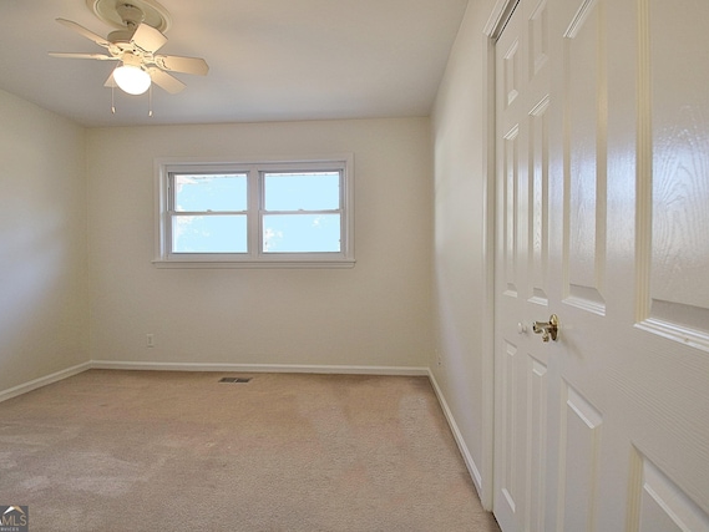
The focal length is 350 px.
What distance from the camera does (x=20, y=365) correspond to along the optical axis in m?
3.02

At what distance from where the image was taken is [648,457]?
60 cm

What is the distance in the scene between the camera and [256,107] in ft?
10.7

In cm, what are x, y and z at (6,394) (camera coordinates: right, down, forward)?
(-297, 109, 288)

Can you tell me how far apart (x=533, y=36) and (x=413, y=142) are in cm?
244

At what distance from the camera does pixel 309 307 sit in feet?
11.8

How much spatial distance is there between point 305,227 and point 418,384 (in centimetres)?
195

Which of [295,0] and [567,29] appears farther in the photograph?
[295,0]

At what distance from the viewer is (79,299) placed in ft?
12.0

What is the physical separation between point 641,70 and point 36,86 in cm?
400

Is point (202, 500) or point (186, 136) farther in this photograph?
point (186, 136)

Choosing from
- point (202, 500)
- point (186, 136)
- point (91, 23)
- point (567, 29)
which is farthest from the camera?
point (186, 136)

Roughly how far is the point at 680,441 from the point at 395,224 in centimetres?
310

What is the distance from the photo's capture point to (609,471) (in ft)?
2.35

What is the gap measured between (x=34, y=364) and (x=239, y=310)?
188 cm

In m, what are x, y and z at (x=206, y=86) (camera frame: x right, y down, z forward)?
(-1.23, -1.48, 2.82)

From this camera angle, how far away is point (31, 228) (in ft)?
10.3

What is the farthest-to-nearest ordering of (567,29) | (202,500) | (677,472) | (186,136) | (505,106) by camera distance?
(186,136)
(202,500)
(505,106)
(567,29)
(677,472)

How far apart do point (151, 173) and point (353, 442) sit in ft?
11.1

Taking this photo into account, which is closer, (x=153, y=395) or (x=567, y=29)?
(x=567, y=29)

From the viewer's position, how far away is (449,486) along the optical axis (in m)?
1.78

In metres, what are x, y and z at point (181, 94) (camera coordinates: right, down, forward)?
(-1.50, -1.49, 2.95)

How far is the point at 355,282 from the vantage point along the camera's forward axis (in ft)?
11.7
